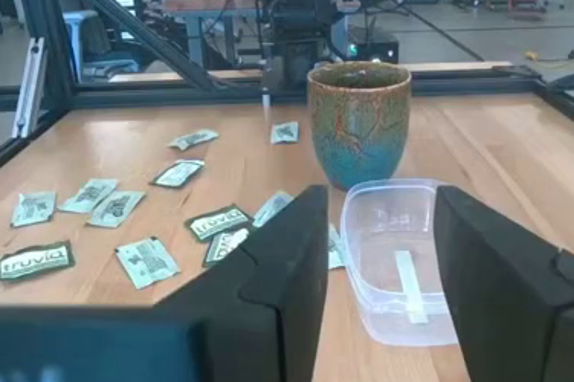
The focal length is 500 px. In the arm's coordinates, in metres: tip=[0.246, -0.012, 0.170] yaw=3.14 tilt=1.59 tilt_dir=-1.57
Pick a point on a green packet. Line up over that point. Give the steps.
Green packet: at (35, 260)
Going straight down, the gripper lands: below the image
Offset right in the image ≈ -0.252 m
Offset up in the image ≈ 0.240 m
Image right, in the arm's axes = (cos(yaw), sin(yaw)) = (cos(3.14), sin(3.14)) = (-1.000, 0.002)
Image up, in the arm's axes = (-sin(yaw), cos(yaw)) = (-0.002, -1.000)
Move = offset right · image right + offset up · image up = -0.252 · (-1.000, 0.002) + 0.240 · (-0.002, -1.000) = (0.252, -0.241) m
Goal = tip + move = (0.246, -0.012) + (0.252, -0.241) = (0.498, -0.253) m
Distance to move = √(0.252² + (-0.241)²) = 0.349 m
Lined up to begin with (within 0.02 m)? 0.349 ≥ 0.02, so no
